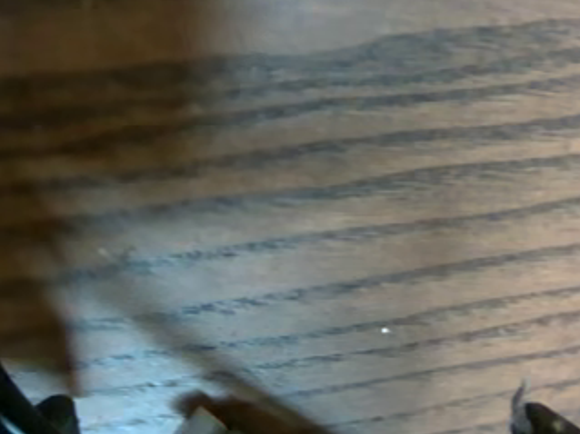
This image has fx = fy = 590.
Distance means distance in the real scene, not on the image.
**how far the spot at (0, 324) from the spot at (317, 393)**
My estimate is 0.059 meters.

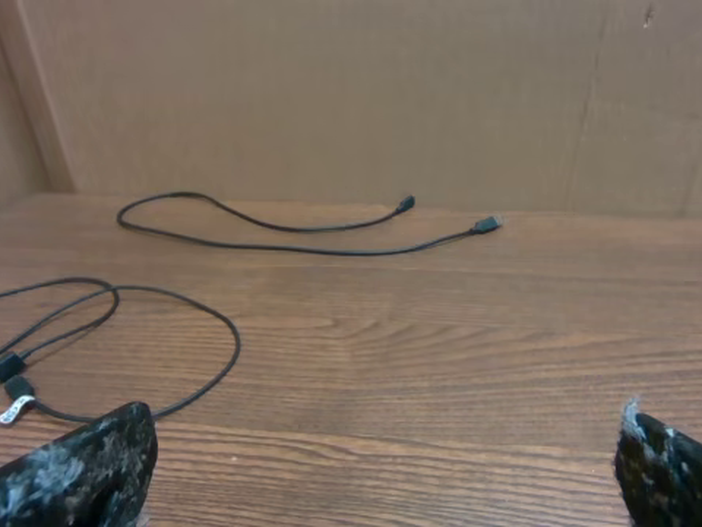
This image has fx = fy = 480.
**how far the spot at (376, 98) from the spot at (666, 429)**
My estimate is 0.534 meters.

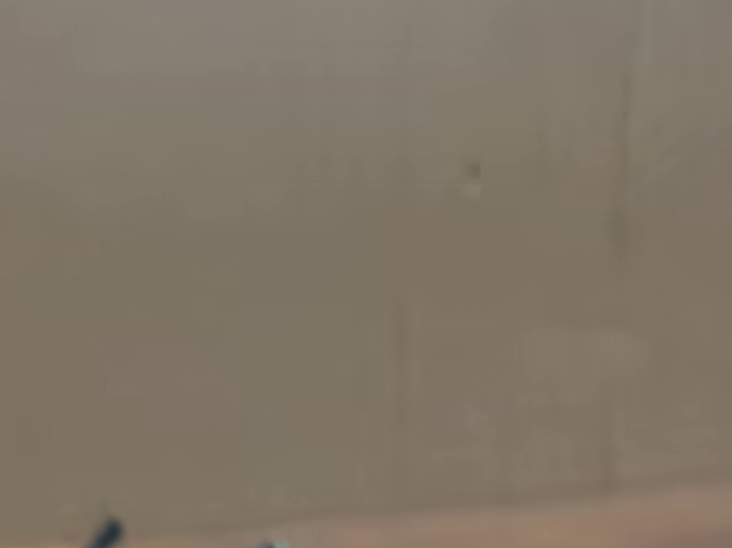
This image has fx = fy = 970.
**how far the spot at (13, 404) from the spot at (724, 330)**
My estimate is 0.481 meters.

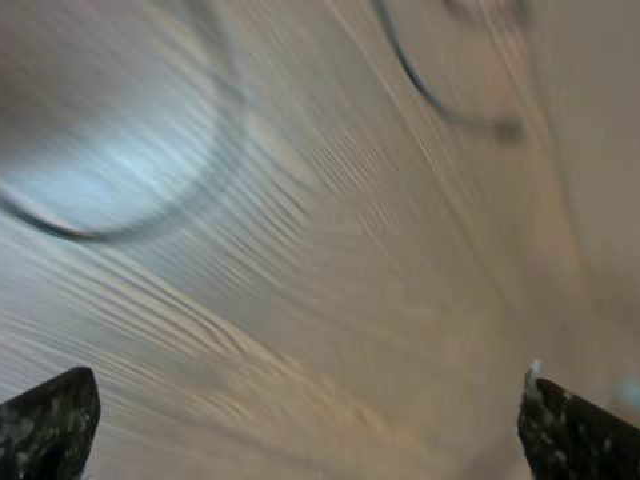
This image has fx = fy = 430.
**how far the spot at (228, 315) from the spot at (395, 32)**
My estimate is 0.242 meters.

